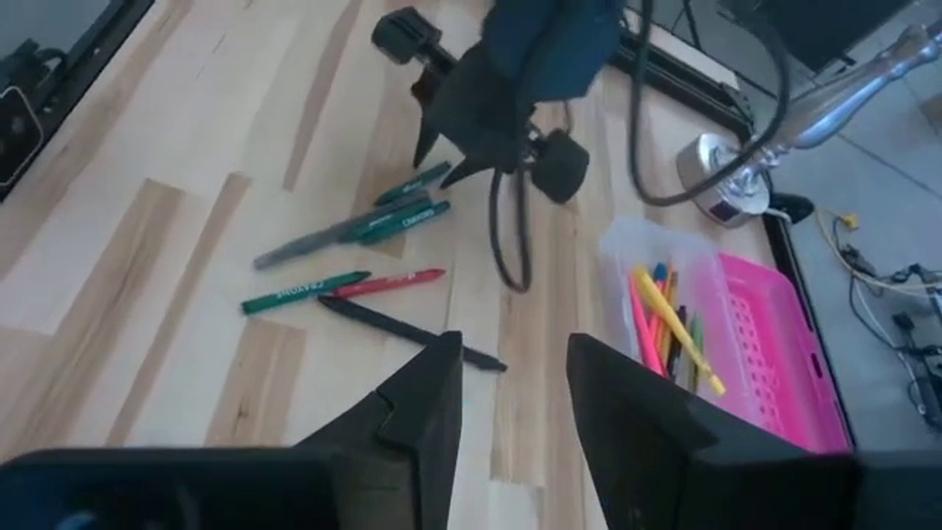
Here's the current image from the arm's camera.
Which vertical rule-of-thirds line is the green pen seen at column 299, row 293 farther from: right or left?
right
Would someone who claims the green pen seen at column 299, row 293 lies right of the image centre be mistaken?
yes
